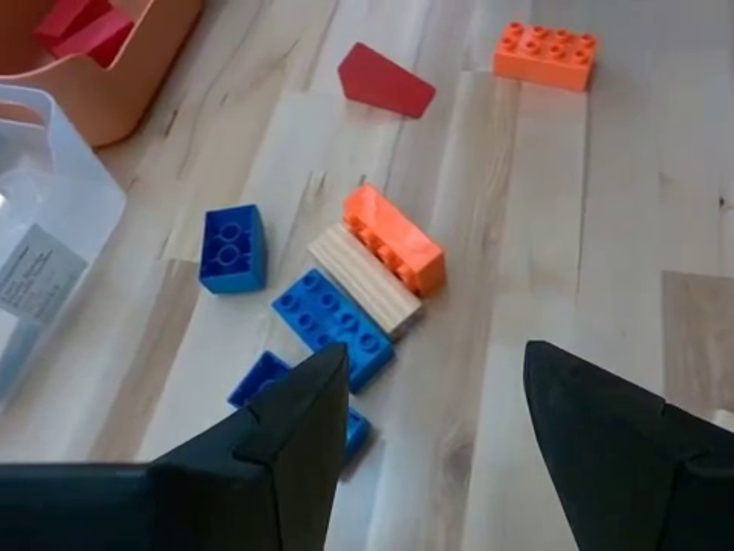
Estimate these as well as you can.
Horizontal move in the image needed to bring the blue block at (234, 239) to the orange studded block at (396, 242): right.
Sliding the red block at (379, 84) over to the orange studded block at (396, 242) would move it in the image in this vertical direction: down.
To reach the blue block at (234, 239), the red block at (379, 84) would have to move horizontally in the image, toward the left.
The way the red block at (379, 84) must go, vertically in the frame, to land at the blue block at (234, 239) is down.
